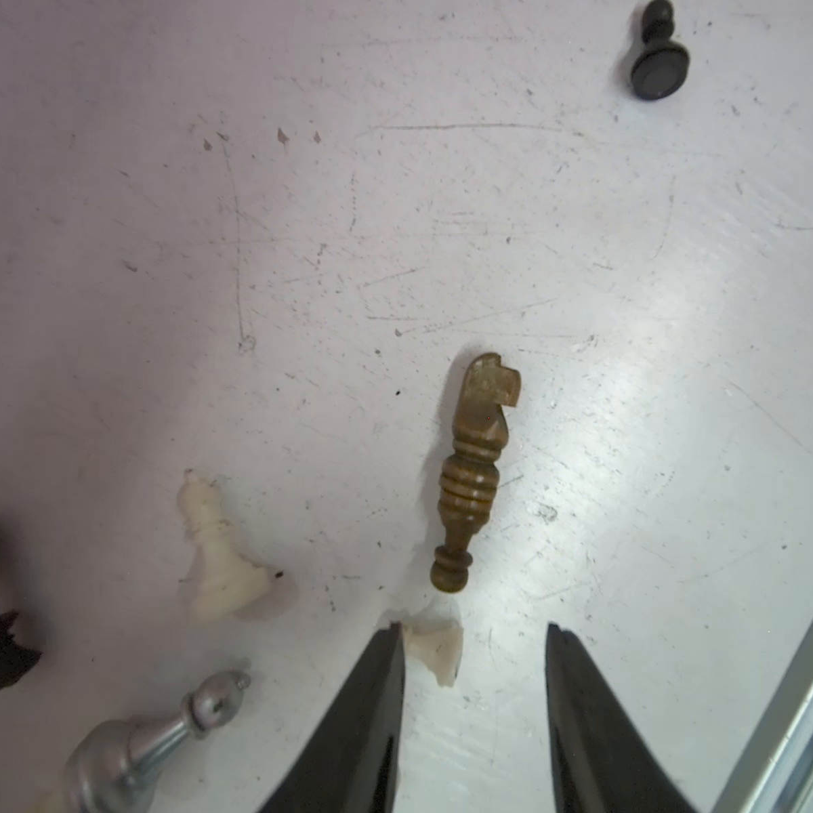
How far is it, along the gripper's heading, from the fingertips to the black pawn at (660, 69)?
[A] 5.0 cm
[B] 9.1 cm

B

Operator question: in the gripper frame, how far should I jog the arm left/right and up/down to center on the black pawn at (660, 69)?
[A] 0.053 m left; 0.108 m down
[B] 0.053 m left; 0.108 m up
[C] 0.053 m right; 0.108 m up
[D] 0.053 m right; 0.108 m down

C

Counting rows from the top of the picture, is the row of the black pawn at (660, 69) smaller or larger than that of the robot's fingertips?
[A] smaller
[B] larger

A

